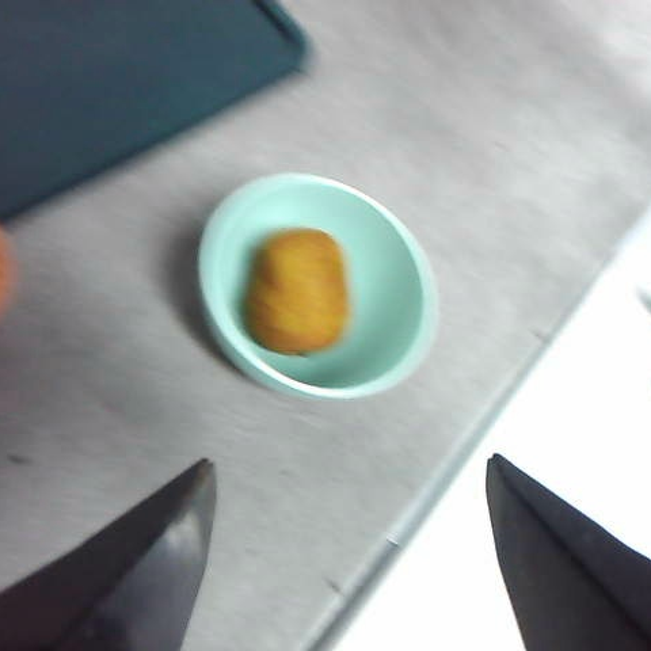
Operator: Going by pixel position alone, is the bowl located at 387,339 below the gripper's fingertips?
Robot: no
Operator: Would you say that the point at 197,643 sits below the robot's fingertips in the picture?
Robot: yes
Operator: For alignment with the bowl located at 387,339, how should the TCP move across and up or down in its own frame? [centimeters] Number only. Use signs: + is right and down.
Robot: +1.8, +5.4
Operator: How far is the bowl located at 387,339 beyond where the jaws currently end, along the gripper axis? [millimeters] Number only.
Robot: 210
